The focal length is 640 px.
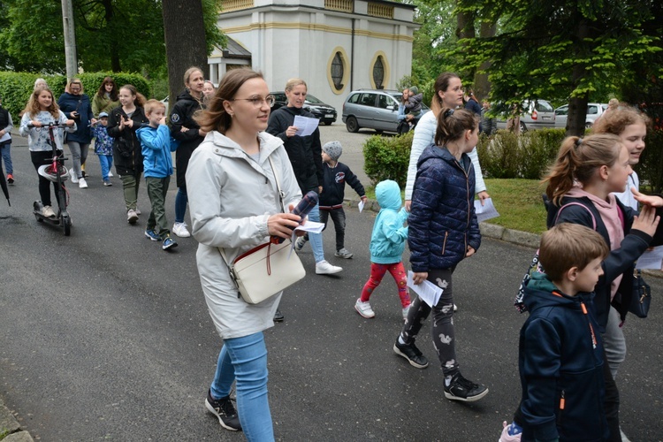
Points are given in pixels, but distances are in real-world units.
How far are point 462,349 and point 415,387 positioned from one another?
777 millimetres

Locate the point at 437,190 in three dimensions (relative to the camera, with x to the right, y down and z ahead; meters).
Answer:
(0.67, -0.19, 4.07)

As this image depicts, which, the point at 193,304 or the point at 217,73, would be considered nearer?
the point at 193,304

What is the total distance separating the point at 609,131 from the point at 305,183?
3.44 m

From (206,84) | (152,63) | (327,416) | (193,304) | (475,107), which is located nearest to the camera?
(327,416)

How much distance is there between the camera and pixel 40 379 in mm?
4539

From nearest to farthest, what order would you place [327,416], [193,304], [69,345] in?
[327,416] → [69,345] → [193,304]

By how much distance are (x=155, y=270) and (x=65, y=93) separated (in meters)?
7.21

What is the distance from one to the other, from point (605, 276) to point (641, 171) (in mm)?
7852

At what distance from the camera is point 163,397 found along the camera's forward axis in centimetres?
429

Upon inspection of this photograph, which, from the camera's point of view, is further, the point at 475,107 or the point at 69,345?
the point at 475,107

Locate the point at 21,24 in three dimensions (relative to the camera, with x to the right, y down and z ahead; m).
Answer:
(-12.08, -7.67, 24.88)

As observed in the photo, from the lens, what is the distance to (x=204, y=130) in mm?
3346

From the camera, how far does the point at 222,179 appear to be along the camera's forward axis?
316cm

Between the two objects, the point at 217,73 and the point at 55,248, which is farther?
the point at 217,73

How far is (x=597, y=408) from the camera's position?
2.79 m

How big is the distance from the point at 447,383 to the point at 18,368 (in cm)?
312

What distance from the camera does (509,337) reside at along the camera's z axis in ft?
17.5

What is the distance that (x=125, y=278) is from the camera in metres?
6.84

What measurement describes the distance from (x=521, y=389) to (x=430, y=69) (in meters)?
50.7

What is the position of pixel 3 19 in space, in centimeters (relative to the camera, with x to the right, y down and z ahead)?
(-1654, -1016, 3222)

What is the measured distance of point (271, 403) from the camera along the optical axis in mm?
4234

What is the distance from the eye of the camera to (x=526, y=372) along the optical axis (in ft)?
9.11
